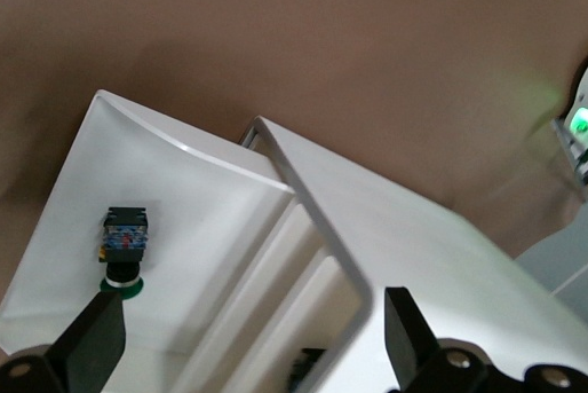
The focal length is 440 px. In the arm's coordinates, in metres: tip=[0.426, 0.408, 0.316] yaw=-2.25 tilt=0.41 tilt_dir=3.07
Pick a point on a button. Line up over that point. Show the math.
Button: pixel (125, 248)
Going straight down, the gripper lands at: (191, 61)
Offset right in the image ≈ -0.080 m
Offset up in the image ≈ -0.132 m
Image right, in the arm's axes = (cos(yaw), sin(yaw)) = (cos(-2.25), sin(-2.25)) = (-0.628, -0.778)
Image up, in the arm's axes = (-sin(yaw), cos(yaw)) = (0.778, -0.628)
Move = offset right × image right + offset up × image up = -0.080 × (-0.628, -0.778) + (-0.132) × (0.778, -0.628) = (-0.052, 0.145) m
New position = tip + move = (0.426, 0.408) + (-0.052, 0.145) = (0.374, 0.553) m
Distance to move = √((-0.052)² + 0.145²) = 0.154 m
Lined up already (within 0.02 m)? 0.154 ≥ 0.02, so no
